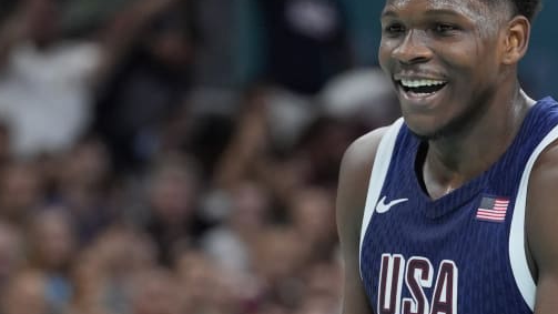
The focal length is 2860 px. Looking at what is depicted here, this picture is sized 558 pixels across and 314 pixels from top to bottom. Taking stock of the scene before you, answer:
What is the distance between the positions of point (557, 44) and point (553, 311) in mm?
15047

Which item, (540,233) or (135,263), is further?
(135,263)

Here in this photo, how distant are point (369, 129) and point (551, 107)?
12146 mm

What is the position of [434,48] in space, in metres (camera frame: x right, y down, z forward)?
(0.33, -0.23, 6.09)

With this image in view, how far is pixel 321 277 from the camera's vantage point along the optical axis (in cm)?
1508

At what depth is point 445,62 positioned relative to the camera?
6.09 m

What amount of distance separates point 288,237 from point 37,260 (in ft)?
6.80

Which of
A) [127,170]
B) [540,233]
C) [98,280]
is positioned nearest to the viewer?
[540,233]

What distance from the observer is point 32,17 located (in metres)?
17.3

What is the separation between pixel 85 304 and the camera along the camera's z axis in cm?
1326

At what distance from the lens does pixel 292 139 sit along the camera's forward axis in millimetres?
18328

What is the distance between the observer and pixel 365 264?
21.9ft

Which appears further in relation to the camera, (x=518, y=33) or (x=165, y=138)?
(x=165, y=138)

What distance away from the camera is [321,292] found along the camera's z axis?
14813mm

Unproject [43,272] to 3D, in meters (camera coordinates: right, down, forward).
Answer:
(-1.15, 0.57, 14.07)

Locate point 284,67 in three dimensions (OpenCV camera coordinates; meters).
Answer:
(0.04, -0.59, 18.83)

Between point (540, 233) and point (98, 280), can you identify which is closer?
point (540, 233)

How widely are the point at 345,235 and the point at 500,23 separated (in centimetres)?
102

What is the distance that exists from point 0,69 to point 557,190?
1149 cm

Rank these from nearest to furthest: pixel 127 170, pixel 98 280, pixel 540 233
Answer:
pixel 540 233
pixel 98 280
pixel 127 170

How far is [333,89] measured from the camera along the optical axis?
18745mm

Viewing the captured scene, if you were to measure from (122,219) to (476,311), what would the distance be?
9.42 meters

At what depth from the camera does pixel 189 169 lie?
1615cm
